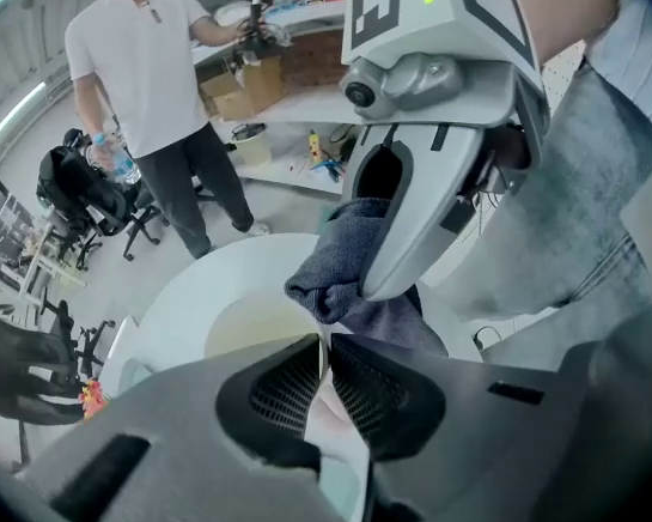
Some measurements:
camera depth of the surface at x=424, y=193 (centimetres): 8.3
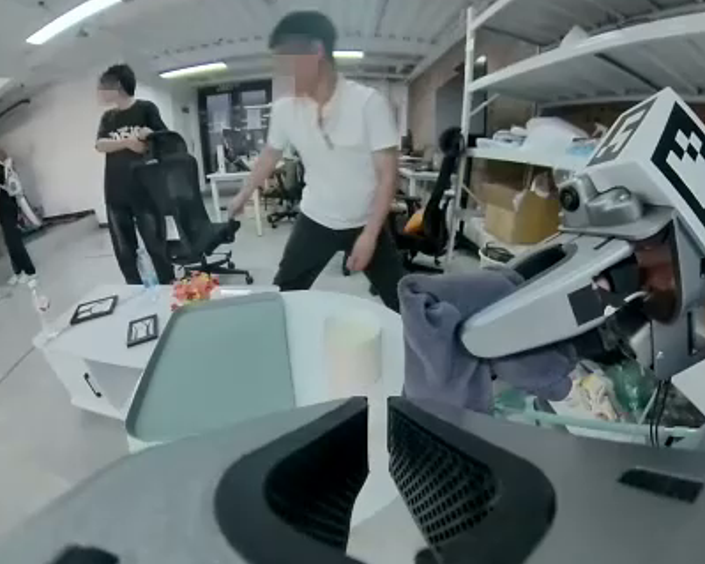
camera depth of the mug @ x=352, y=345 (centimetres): 34.2
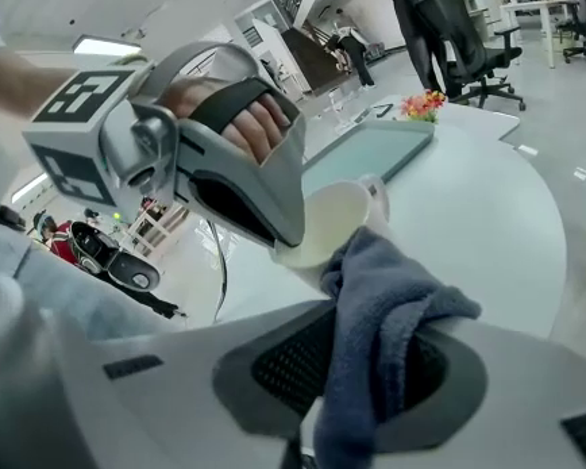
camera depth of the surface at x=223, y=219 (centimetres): 16.1
